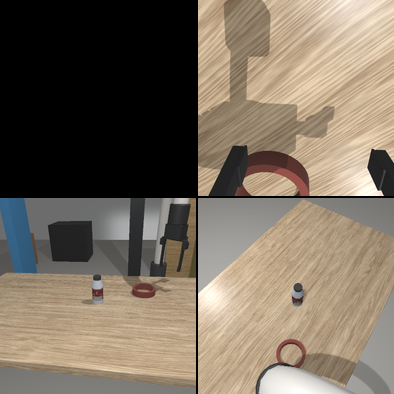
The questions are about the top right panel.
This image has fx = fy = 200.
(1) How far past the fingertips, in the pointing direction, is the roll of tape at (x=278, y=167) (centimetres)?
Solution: 6.7
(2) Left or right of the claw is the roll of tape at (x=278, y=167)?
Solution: left
